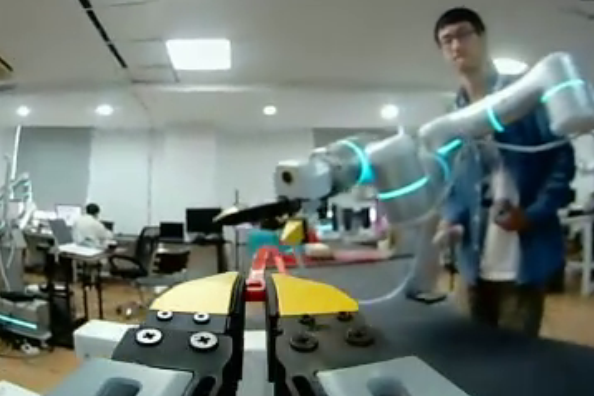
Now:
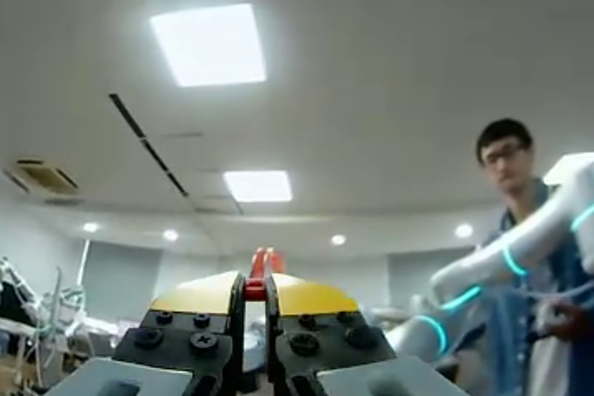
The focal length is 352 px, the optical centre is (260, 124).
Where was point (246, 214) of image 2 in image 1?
[182, 83]
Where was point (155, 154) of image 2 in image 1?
[98, 25]
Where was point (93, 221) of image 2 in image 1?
[27, 104]
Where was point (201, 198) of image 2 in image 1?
[139, 68]
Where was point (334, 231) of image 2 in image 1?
[267, 101]
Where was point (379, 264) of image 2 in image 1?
[305, 135]
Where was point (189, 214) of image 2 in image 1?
[125, 86]
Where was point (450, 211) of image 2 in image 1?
[380, 91]
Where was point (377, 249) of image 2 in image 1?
[305, 123]
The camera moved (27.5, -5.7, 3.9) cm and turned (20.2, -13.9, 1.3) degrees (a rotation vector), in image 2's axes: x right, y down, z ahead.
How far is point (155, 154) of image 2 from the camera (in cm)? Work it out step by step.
Match in image 1: (98, 25)
Lens distortion: too large to triangulate
Depth ≈ 313.3 cm
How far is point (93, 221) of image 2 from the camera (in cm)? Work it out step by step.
Match in image 1: (27, 104)
Lens distortion: too large to triangulate
Depth ≈ 467.1 cm
